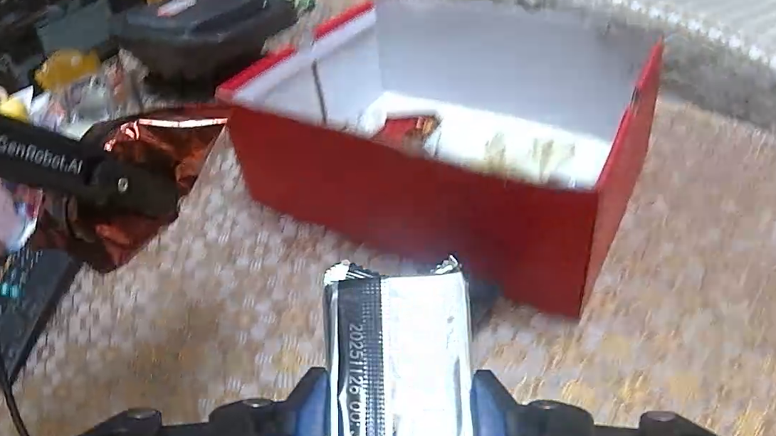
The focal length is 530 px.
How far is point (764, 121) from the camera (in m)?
0.79
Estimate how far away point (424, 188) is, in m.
0.30
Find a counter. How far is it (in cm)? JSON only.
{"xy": [734, 343], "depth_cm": 28.6}
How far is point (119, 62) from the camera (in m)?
0.60
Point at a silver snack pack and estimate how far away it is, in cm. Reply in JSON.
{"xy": [406, 400], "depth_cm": 11.8}
